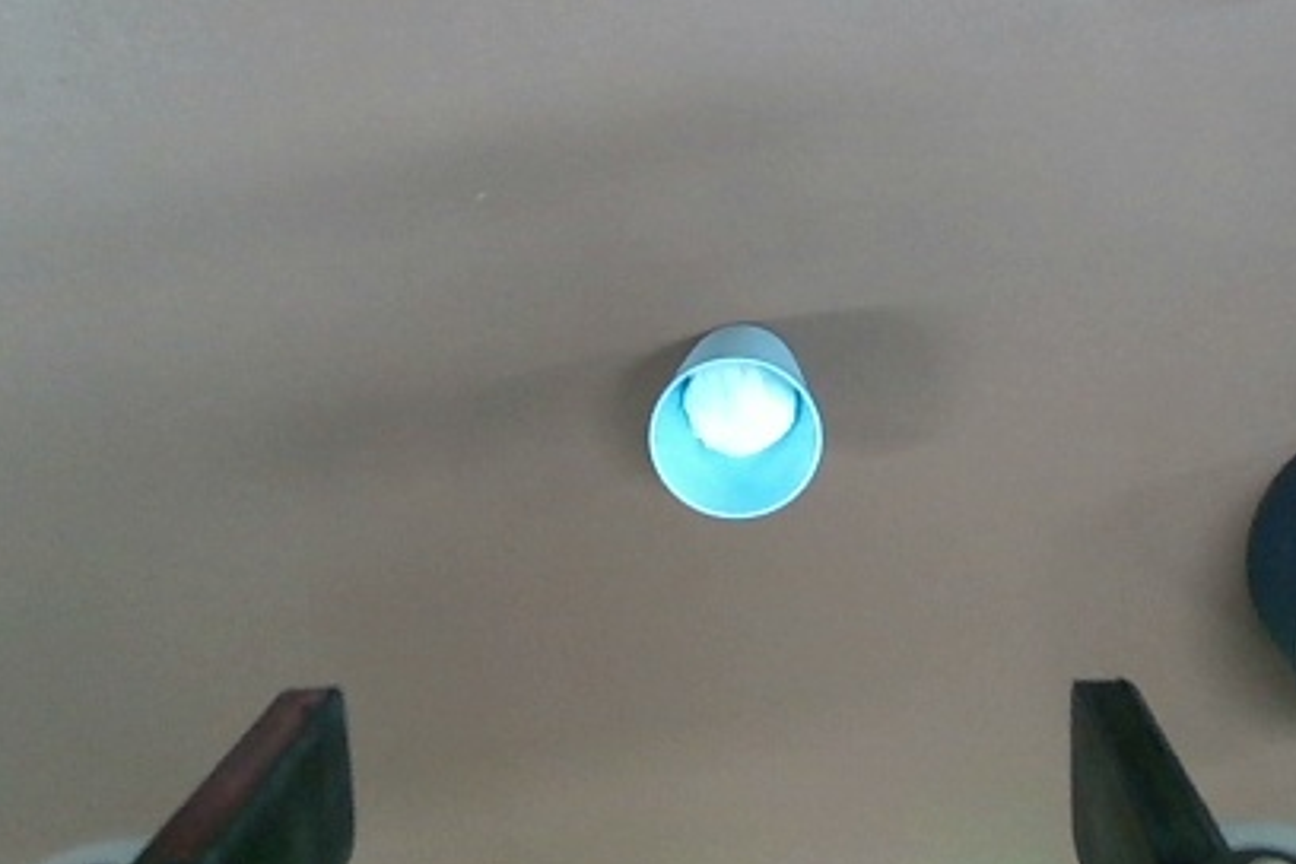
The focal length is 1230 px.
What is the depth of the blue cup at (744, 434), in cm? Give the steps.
Physical span ≈ 8.4 cm
Opposite edges: (680, 370), (801, 491)
Span in pixels = √((801 − 680)² + (491 − 370)²) = 171 px
Distance from the camera = focal length × physical span ÷ span in pixels = 1230 × 8.4 ÷ 171 = 60.4 cm
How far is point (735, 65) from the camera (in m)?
0.583
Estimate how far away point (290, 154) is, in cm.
59.3
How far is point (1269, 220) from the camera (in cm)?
60.2
